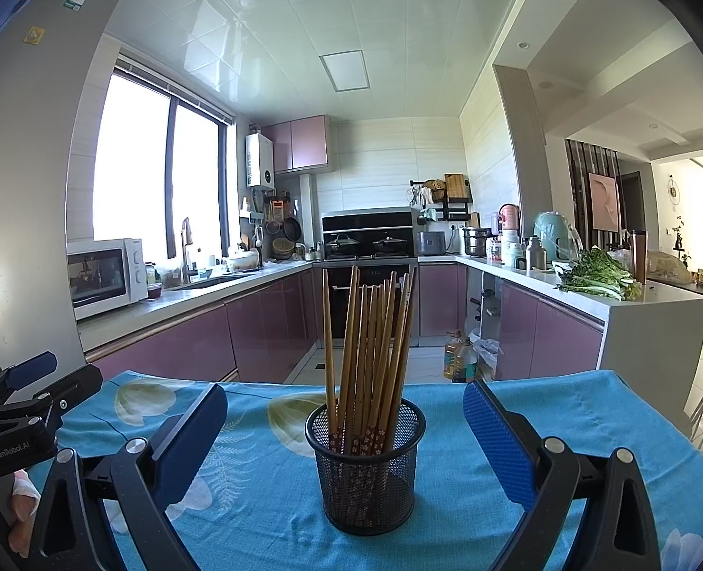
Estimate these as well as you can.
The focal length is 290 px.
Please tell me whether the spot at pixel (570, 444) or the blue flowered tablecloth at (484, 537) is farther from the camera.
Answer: spot at pixel (570, 444)
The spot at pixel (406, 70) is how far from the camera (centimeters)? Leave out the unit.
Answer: 175.0
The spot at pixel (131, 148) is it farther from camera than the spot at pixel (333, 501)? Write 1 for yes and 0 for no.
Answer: 1
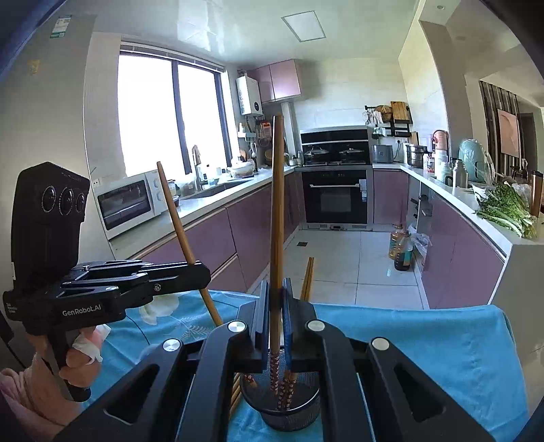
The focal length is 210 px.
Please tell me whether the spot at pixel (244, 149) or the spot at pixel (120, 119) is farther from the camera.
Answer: spot at pixel (244, 149)
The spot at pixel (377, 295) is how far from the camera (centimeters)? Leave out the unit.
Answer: 131.8
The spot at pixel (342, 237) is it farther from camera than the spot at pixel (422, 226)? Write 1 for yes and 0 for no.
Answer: 1
